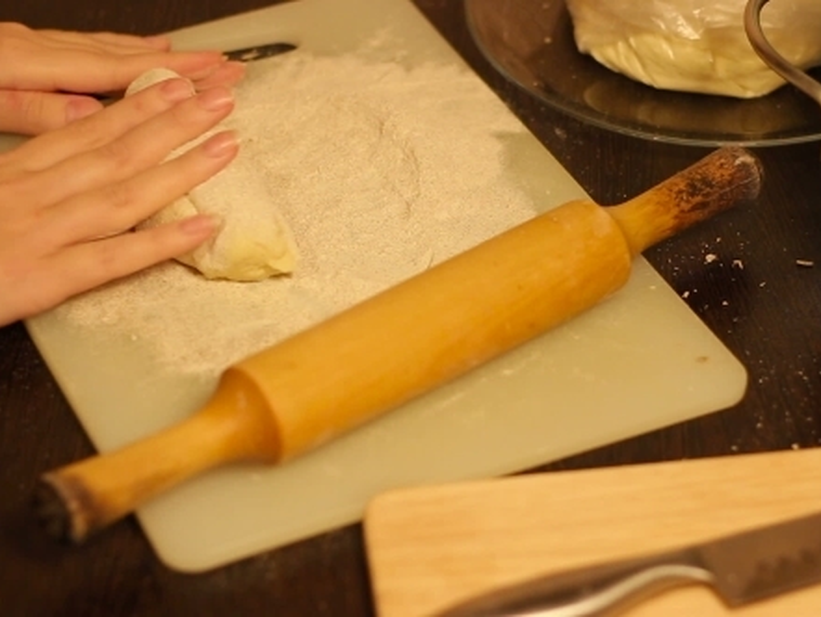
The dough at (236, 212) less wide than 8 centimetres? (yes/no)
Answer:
yes
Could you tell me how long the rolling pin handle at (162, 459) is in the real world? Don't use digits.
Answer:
eleven centimetres
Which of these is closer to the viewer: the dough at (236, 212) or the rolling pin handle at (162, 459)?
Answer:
the rolling pin handle
